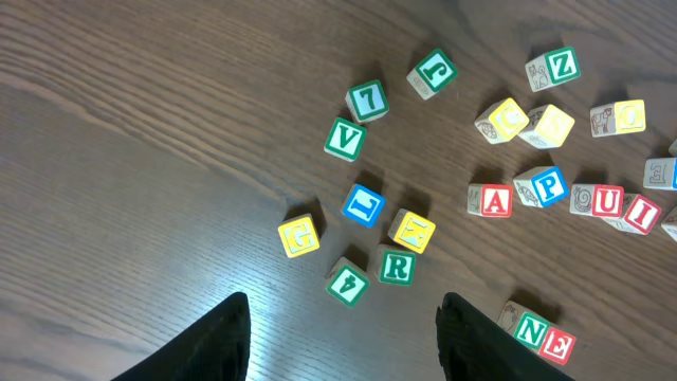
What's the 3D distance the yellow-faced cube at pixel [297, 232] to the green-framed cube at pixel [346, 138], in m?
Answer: 0.093 meters
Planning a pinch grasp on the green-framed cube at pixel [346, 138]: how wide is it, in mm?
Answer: 31 millimeters
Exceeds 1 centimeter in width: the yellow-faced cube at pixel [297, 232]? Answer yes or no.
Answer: Yes
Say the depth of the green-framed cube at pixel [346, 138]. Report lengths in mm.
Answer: 304 millimeters
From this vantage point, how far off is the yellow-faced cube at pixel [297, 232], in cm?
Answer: 30.4 centimeters
